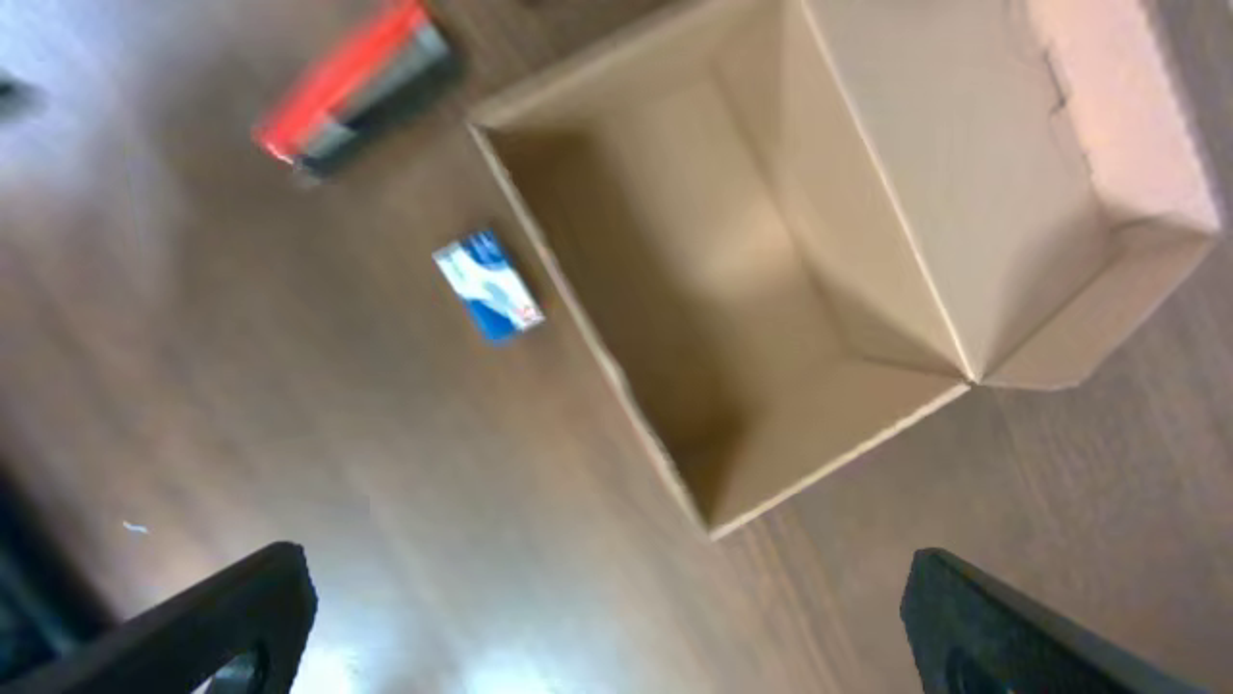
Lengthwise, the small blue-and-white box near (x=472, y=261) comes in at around 2 in.
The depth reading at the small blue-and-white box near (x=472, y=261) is 13 in.
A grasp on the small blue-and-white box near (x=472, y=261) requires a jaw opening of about 1 in.
